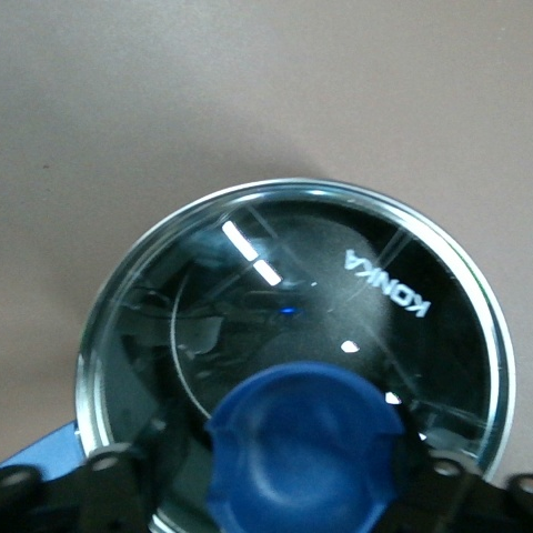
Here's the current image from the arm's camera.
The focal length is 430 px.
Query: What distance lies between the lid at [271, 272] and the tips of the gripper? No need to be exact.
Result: 0.06 m away.
